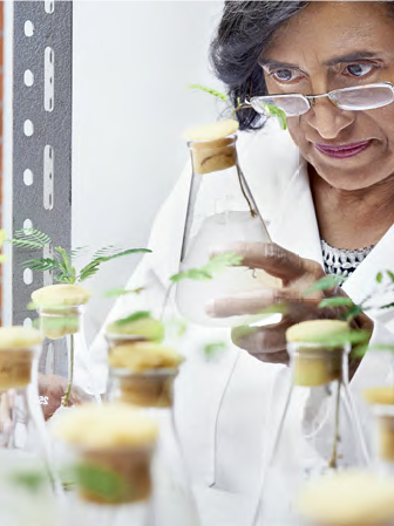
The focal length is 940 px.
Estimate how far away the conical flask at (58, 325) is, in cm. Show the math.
Edge pixels: (51, 285), (50, 416)
Real size ≈ 11.0 cm
Apparent size = √((51 - 50)² + (416 - 285)²) = 131 px
Distance from the camera = focal length · real size / apparent size = 940 · 11.0 / 131 = 78.9 cm
